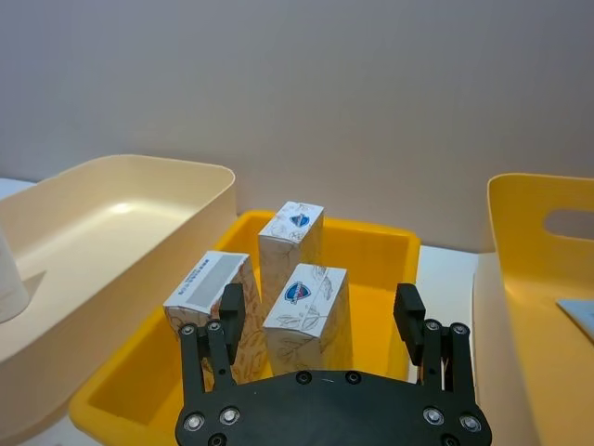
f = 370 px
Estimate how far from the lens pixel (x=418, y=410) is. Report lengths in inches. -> 4.3 in
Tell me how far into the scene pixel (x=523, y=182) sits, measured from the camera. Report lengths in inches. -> 13.0 in
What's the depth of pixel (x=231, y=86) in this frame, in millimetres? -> 427 mm
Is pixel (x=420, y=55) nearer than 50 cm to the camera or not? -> yes
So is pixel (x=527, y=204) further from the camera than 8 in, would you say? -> yes
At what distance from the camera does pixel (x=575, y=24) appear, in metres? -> 0.294 m
